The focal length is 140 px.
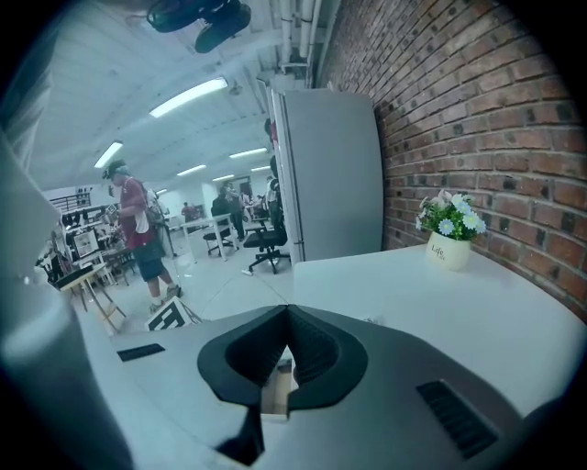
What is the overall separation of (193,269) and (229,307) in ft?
4.520

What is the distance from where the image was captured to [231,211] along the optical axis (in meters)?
2.782

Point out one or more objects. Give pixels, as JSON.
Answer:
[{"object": "white flower pot", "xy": [448, 250]}]

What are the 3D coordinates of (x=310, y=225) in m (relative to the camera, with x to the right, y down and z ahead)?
(0.097, -0.058, 0.726)

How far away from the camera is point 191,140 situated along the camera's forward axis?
8.547 feet

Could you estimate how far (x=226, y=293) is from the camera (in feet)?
4.758

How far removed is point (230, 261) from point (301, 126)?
2249 millimetres

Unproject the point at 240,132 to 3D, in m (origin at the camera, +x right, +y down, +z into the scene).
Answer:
(-1.253, -2.534, 2.809)

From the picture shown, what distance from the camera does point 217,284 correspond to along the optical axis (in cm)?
163.5

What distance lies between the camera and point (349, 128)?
0.581 m

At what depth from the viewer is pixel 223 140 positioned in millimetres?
2985

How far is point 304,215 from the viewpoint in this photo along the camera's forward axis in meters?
0.710

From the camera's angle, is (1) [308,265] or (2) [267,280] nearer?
(1) [308,265]

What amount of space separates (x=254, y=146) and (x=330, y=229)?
3.562 metres

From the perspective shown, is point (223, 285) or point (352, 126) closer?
point (352, 126)

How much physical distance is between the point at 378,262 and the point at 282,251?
2.009 m

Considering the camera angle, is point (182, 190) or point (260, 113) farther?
point (182, 190)

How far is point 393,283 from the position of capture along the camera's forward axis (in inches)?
9.99
